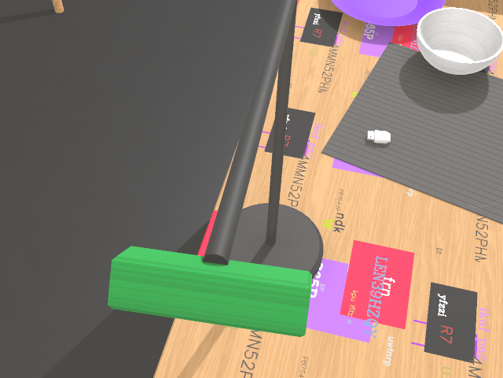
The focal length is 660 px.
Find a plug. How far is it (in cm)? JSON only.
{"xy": [379, 136], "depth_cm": 88.6}
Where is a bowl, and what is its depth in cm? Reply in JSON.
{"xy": [459, 40], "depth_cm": 100.9}
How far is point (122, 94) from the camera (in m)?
1.90
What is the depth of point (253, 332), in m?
0.72
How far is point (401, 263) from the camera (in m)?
0.78
